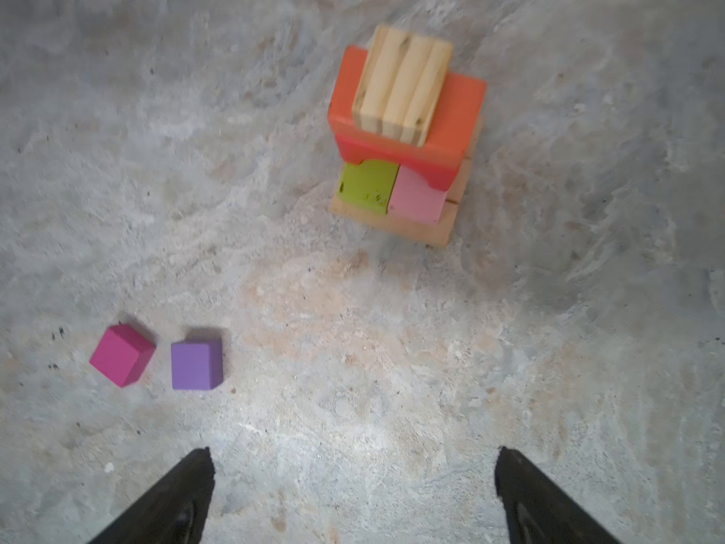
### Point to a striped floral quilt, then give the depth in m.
Not in the image

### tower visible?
Yep

